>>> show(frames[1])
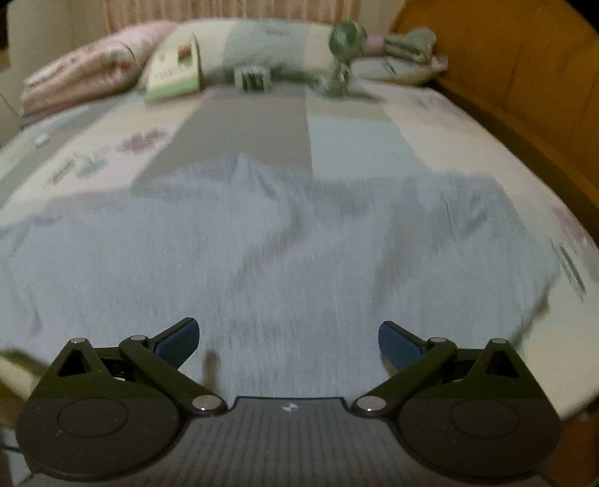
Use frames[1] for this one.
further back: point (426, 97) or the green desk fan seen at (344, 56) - point (426, 97)
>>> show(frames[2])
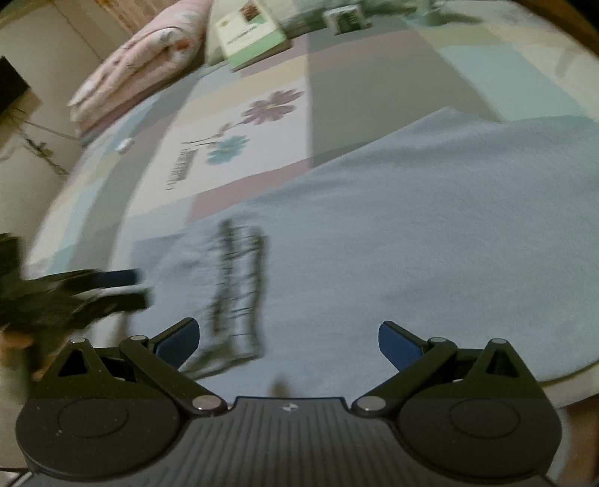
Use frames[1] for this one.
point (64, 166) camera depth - 0.392 m
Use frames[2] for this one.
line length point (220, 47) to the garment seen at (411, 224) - 0.798 m
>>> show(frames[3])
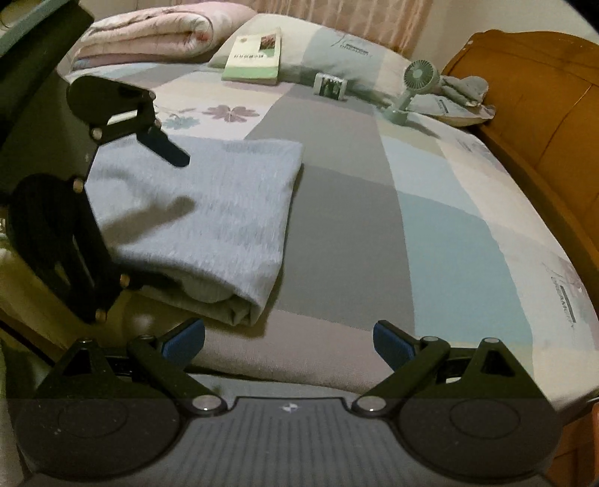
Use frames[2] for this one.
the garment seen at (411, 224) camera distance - 0.216 m
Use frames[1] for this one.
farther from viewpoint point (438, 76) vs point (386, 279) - point (438, 76)
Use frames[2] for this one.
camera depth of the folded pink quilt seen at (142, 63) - 0.746 m
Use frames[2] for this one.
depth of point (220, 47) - 0.638 m
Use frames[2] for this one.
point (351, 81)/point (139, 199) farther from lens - point (139, 199)
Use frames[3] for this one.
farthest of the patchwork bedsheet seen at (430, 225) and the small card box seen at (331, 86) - the small card box
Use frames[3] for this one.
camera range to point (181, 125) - 0.431 m
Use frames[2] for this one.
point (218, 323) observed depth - 0.245 m
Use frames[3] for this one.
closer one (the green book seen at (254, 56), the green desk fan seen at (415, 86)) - the green desk fan
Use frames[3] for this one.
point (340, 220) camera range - 0.308 m
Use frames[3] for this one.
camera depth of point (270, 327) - 0.209 m
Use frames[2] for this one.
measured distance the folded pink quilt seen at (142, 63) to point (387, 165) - 1.039 m
